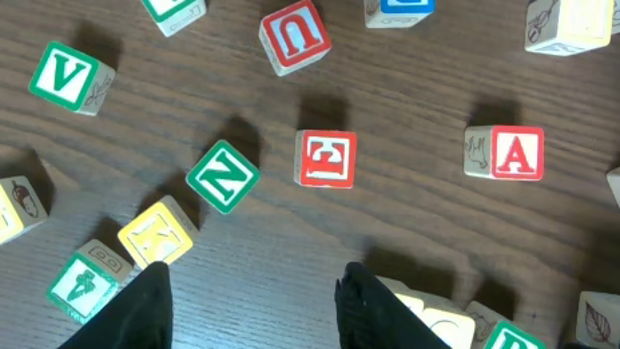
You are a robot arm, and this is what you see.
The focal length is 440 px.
1. If the image were mirrored left-to-right, which side would the yellow cube at [158, 236] be on relative to the red-faced block at [326, 147], left or right?
right
2. To correct an aim that landed on the yellow cube at [158, 236] when the red-faced block at [326, 147] was the target, which way in the image should it move, left or right?
right
